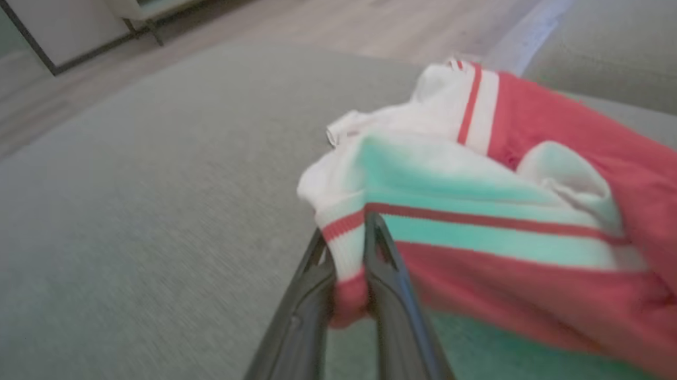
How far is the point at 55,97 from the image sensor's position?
60.57 inches

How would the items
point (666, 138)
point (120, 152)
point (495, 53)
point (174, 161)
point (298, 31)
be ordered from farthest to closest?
point (298, 31)
point (495, 53)
point (120, 152)
point (174, 161)
point (666, 138)

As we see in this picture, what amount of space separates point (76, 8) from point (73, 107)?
2.267 ft

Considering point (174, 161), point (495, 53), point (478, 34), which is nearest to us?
point (174, 161)

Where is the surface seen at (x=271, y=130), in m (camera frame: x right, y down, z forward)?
(-0.054, -0.049, 0.269)

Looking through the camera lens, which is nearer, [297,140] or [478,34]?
[297,140]

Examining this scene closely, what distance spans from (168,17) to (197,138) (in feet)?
7.60

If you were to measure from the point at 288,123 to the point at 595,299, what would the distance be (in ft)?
0.75

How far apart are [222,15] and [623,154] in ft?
7.16

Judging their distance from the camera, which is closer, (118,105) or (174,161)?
(174,161)

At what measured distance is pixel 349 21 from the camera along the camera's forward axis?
149.4 centimetres

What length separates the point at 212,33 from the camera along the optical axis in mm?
1729

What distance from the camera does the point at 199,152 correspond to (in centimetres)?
26.8

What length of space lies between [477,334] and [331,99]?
0.722 feet

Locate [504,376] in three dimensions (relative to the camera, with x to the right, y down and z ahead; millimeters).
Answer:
(63, 71, 118)

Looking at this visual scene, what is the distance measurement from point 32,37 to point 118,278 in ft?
7.08

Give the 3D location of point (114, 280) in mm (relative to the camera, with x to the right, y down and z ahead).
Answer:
(-130, 52, 188)

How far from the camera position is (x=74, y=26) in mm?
1710

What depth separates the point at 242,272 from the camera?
6.90 inches

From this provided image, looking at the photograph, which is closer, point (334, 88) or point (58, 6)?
point (334, 88)

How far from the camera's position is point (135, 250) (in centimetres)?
20.2

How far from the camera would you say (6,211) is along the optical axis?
0.27 m

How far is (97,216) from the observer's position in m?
0.23
